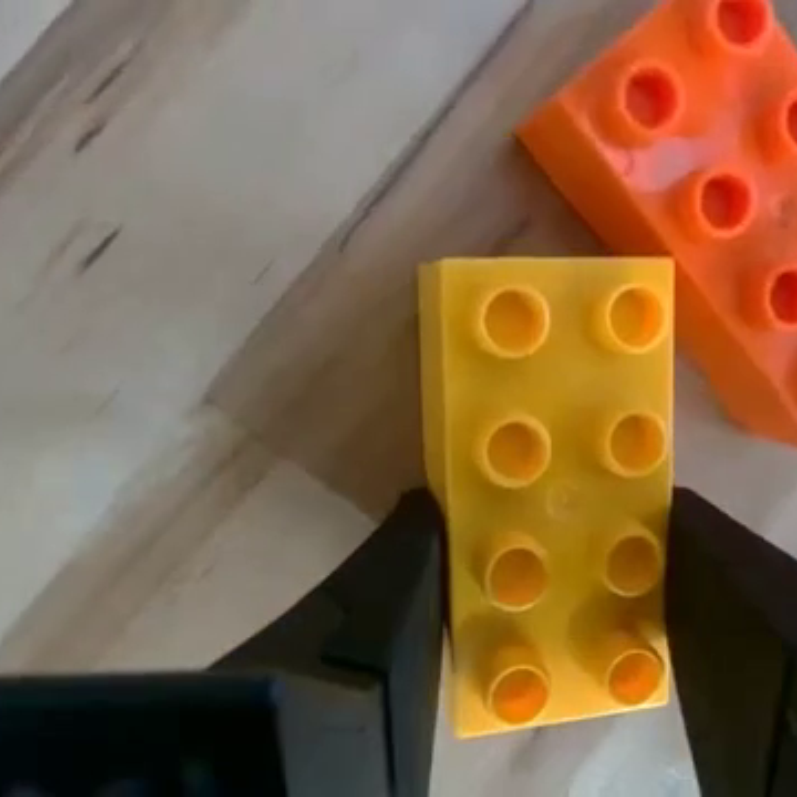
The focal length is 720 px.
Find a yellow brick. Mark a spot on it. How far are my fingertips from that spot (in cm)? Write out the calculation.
Where the fingertips would meet: pixel (544, 523), depth ≈ 10.9 cm
Yellow brick: pixel (543, 330), depth ≈ 8.0 cm
Forward = object depth - fingertip depth = 8.0 - 10.9 = -2.9 cm
Right of the fingertips ≈ -0.3 cm
Down from the fingertips ≈ -2.6 cm
Total distance = √(forward² + right² + down²) = √((-2.9)² + (-0.3)² + (-2.6)²) = 3.9 cm
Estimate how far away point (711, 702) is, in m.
0.077
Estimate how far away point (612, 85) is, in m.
0.081
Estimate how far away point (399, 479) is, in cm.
10.2
